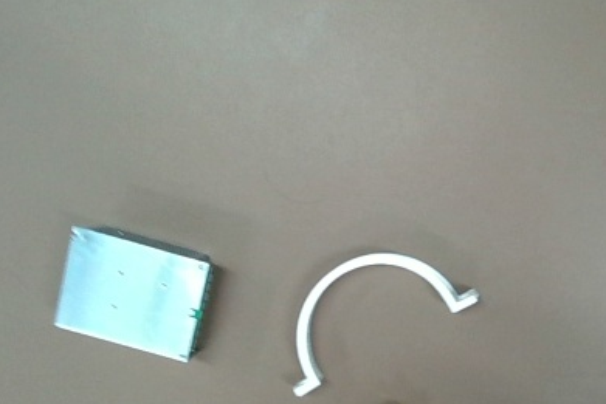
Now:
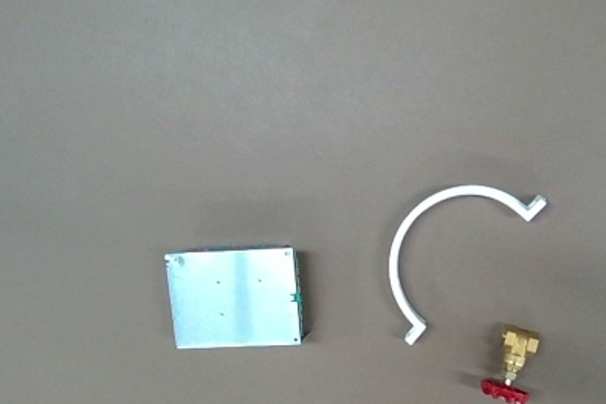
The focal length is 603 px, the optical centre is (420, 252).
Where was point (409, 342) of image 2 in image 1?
[298, 393]
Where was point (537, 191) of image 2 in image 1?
[472, 284]
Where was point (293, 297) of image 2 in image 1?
[194, 313]
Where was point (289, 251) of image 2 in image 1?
[204, 266]
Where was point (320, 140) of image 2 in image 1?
[274, 162]
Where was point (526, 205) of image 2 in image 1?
[457, 294]
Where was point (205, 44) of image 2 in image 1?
[188, 27]
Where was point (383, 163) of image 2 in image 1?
[330, 206]
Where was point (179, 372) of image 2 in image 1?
[48, 349]
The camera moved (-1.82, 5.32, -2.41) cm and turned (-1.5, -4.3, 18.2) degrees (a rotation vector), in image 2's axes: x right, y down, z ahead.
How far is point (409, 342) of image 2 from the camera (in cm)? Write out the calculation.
Match in image 1: (298, 393)
Lens distortion: small
Without the rotation = (298, 393) rotated by (1.5, 4.3, -18.2) degrees = (391, 399)
Shift in y = 399 - 342 = 57 px
Pixels from centre = 399 - 252 = 147 px
Depth = (focal length * move down - pixels from centre * move ahead) / shift = (603 * 5.32 - 147 * (-2.41)) / 57 = (3207.96 - (-354.27)) / 57 = 3562.23 / 57 = 62.5 cm
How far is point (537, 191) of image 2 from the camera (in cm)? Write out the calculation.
Match in image 1: (472, 284)
Lens distortion: small
Without the rotation = (472, 284) rotated by (1.5, 4.3, -18.2) degrees = (522, 244)
Shift in y = 244 - 191 = 53 px
Pixels from centre = 244 - 252 = -8 px
Depth = (focal length * move down - pixels from centre * move ahead) / shift = (603 * 5.32 - (-8) * (-2.41)) / 53 = (3207.96 - 19.28) / 53 = 3188.68 / 53 = 60.2 cm
